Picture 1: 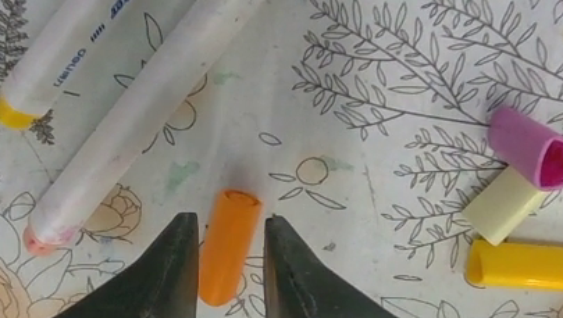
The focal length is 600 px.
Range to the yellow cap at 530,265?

approximately 0.165m

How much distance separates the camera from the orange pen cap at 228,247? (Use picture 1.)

approximately 0.155m

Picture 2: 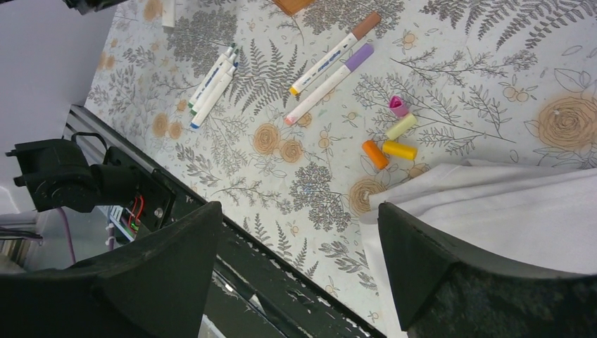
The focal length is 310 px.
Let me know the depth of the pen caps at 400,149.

approximately 0.286m

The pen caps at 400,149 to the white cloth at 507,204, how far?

approximately 0.097m

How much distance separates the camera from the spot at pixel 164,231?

approximately 0.103m

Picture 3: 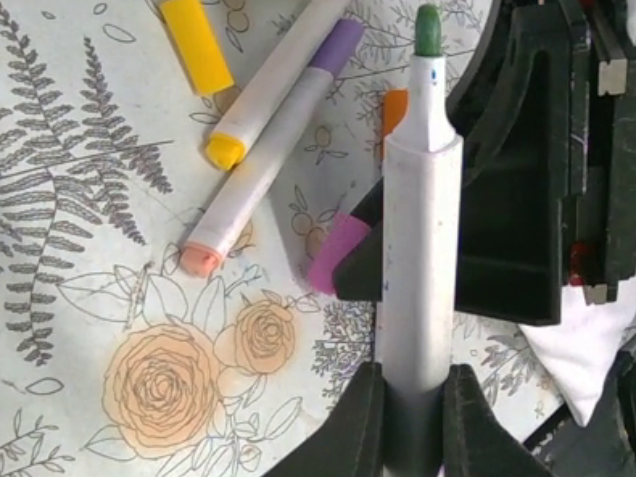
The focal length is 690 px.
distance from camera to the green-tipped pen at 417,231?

approximately 0.109m

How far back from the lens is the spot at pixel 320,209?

approximately 0.273m

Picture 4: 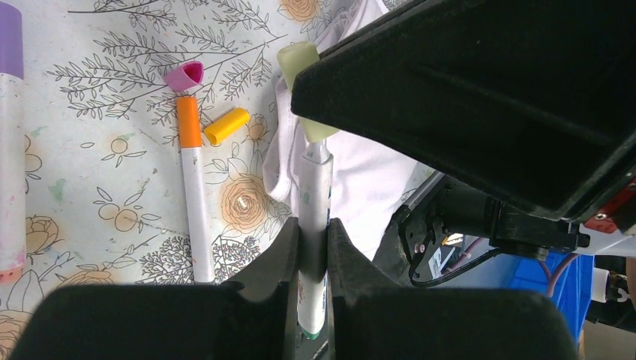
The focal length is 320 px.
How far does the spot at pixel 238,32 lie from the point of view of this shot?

approximately 0.224m

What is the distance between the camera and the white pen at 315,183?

approximately 0.114m

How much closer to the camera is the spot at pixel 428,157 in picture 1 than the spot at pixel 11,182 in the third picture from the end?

0.455m

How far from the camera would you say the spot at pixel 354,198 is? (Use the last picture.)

approximately 0.280m

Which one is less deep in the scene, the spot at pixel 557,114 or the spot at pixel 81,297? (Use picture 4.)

the spot at pixel 81,297

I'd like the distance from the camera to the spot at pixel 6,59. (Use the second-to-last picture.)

approximately 0.202m

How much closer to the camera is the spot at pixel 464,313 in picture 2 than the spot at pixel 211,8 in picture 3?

0.177m

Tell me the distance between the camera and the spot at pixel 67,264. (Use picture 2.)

approximately 0.596m

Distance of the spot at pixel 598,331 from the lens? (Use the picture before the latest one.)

approximately 0.369m

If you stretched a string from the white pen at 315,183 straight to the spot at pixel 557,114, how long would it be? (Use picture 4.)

approximately 0.071m

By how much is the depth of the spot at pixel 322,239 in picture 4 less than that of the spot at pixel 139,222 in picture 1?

0.044m

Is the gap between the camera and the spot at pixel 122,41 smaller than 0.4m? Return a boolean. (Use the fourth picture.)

true

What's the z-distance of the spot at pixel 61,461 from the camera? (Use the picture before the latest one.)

approximately 0.199m

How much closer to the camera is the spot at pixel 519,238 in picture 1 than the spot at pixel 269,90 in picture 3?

0.077m

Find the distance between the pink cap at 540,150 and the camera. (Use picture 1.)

approximately 0.134m

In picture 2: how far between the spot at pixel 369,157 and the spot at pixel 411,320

approximately 0.214m

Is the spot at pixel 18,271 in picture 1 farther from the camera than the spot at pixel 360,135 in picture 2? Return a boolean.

false

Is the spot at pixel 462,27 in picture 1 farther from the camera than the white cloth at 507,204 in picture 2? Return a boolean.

false

